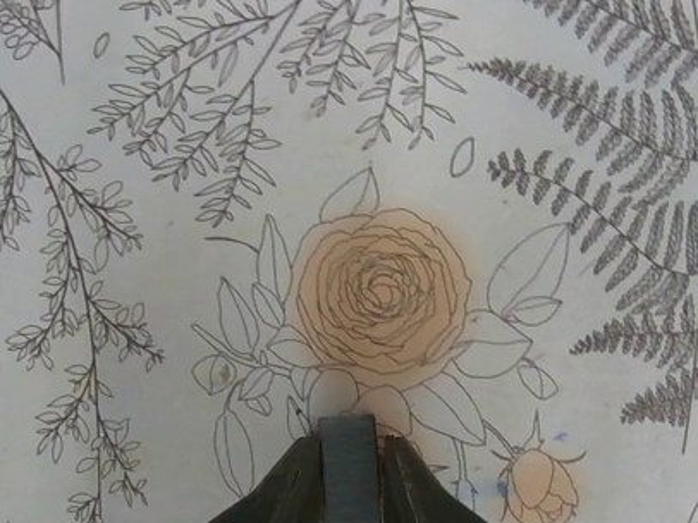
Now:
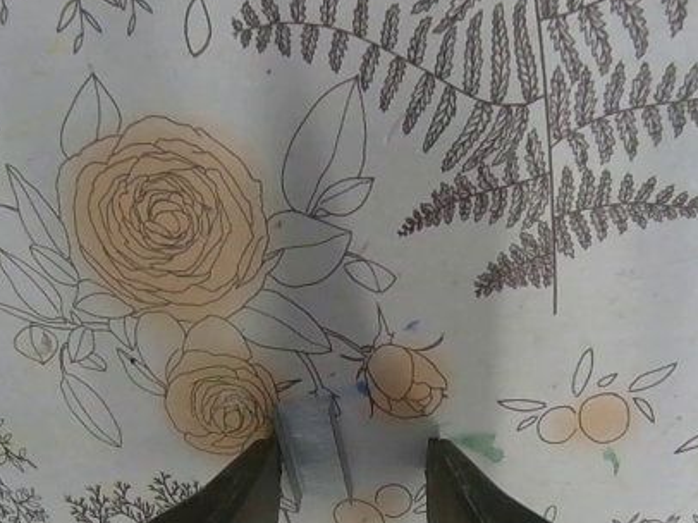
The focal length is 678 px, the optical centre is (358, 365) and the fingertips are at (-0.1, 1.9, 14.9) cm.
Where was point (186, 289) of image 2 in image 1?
[375, 356]
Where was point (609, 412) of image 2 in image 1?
out of view
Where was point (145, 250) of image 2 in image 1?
[353, 312]
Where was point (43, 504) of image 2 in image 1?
out of view
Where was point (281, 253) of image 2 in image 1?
[468, 344]
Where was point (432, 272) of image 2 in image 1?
[589, 392]
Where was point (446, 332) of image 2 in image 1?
[588, 450]
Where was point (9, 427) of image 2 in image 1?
[141, 453]
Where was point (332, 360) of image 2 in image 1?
[482, 454]
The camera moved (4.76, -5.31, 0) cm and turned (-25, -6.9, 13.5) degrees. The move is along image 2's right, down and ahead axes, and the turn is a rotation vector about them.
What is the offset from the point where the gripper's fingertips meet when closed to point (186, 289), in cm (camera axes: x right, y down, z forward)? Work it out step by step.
Same point in image 1: (375, 356)
Lens distortion: small
Without the rotation = (375, 356) rotated by (25, 6.9, -13.5) degrees = (423, 24)
Disparity in y = 24 - 289 = -265 px
Pixels from centre = 24 - 365 = -341 px
Depth = (focal length · move down - pixels from centre · move ahead) / disparity = (678 · (-5.31) - (-341) · 0) / (-265) = (-3600.18 - 0) / (-265) = -3600.18 / (-265) = 13.6 cm
Right of the camera = (x - centre x) · depth / focal length = (186 - 358) · 13.6 / 678 = -3.5 cm
Down from the camera = (y - centre y) · depth / focal length = (289 - 365) · 13.6 / 678 = -1.5 cm
From the fingertips = (right, down, depth) - fingertips = (-3.5, -1.5, 13.6) - (-0.1, 1.9, 14.9) = (-3.4, -3.4, -1.3) cm
Between the fingers? no
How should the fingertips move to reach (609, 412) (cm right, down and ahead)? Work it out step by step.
Same point in image 1: out of view, so can't triangulate
Estimated depth ≈ 14.4 cm
Right of the camera = (x - centre x) · depth / focal length = (609 - 358) · 14.4 / 678 = 5.3 cm
Down from the camera = (y - centre y) · depth / focal length = (412 - 365) · 14.4 / 678 = 1.0 cm
From the fingertips = (right, down, depth) - fingertips = (5.3, 1.0, 14.4) - (-0.1, 1.9, 14.9) = (5.4, -0.9, -0.5) cm
Between the fingers? no
